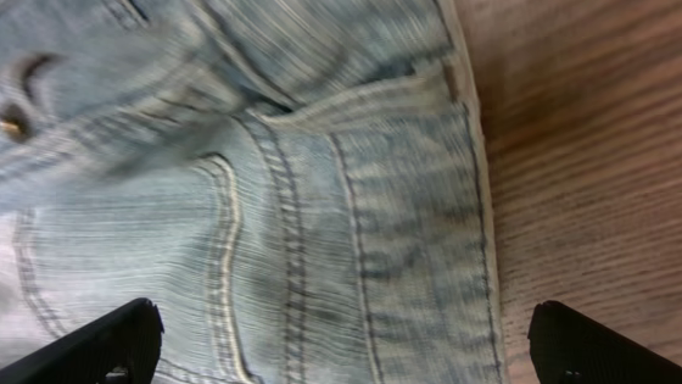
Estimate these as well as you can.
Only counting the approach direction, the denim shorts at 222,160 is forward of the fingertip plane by 3.0 in.
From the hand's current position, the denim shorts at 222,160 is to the left.
